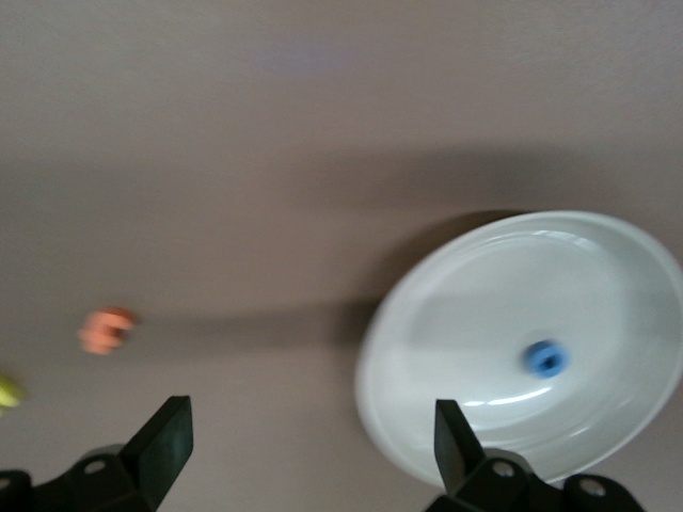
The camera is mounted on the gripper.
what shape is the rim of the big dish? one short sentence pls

The dish has a round rim.

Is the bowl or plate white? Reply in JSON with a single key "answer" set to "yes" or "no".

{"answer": "yes"}

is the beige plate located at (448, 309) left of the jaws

no

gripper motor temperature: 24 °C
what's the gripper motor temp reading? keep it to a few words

24 °C

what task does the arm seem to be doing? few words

Probably putting small objects in a dish

